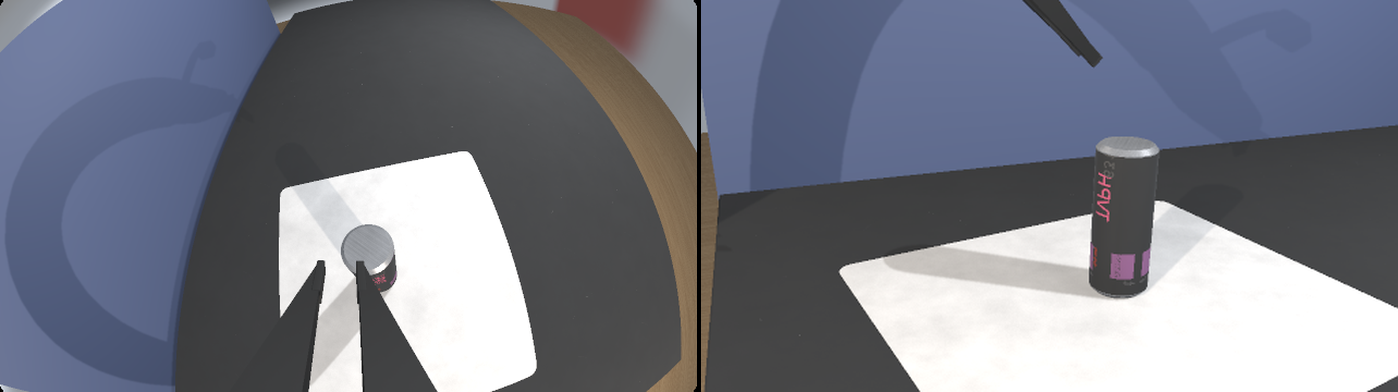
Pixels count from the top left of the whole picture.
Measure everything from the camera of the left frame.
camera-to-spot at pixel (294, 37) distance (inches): 34.1
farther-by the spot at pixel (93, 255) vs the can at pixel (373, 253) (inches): 2.1
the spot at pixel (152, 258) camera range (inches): 17.2
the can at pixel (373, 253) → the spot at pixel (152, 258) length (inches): 20.9
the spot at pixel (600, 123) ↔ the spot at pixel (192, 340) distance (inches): 41.3
